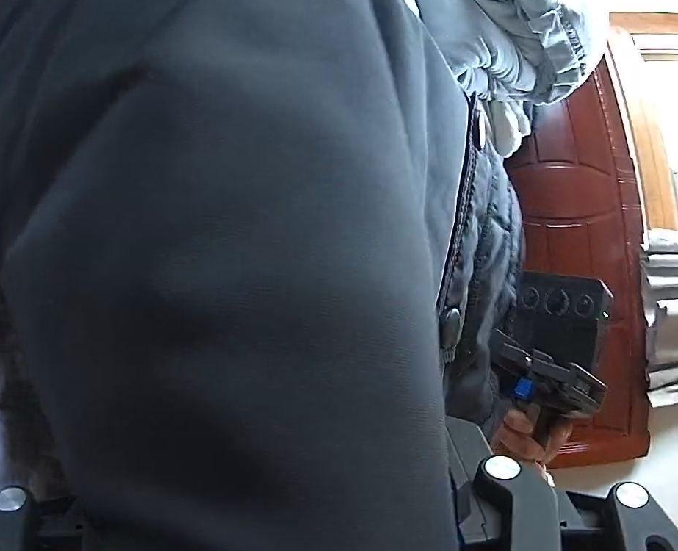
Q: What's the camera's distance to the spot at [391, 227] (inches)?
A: 2.9 inches
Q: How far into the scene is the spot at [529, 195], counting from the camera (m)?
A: 1.371 meters
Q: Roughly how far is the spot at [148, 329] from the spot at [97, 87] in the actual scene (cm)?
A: 4.4 centimeters
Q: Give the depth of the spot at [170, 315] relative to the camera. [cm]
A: 6.4 centimeters
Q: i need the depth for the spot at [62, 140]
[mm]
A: 69 millimeters
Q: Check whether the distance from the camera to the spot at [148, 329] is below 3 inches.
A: yes
